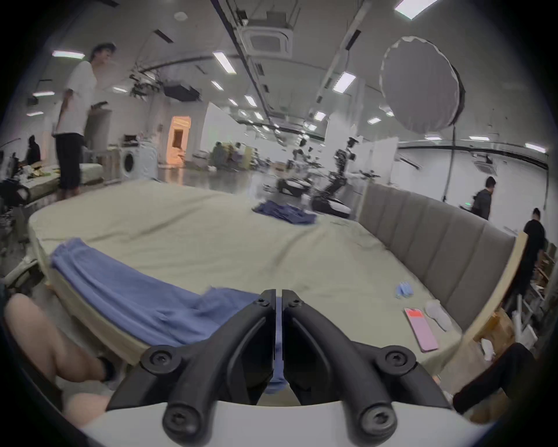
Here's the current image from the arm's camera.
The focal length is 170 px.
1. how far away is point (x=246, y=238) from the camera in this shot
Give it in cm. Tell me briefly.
Around 61.6 cm.
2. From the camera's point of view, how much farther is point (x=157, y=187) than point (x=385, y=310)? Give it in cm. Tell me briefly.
Looks like 62.1 cm.
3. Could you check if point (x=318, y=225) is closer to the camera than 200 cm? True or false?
True.
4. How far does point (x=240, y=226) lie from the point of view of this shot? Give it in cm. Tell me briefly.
70.6 cm, roughly.
